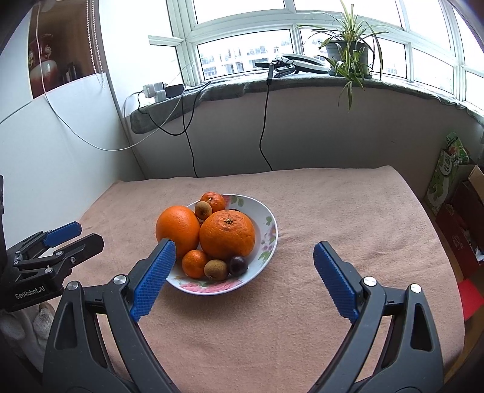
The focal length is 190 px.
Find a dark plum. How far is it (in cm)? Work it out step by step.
Pixel: (238, 265)
Endpoints: (228, 270), (247, 262)
Span in the image = √((247 − 228)² + (270 − 262)²) = 21 px
True span ≈ 2.3 cm
Distance = focal length × true span ÷ span in the image = 190 × 2.3 ÷ 21 = 20.8 cm
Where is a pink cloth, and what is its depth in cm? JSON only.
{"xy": [302, 332], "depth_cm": 14.8}
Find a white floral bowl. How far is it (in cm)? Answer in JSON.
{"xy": [269, 230], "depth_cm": 24.7}
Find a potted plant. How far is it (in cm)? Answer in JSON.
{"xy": [348, 54], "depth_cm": 26.7}
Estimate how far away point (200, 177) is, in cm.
61.1
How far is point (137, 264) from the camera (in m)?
0.080
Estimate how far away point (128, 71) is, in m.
0.521
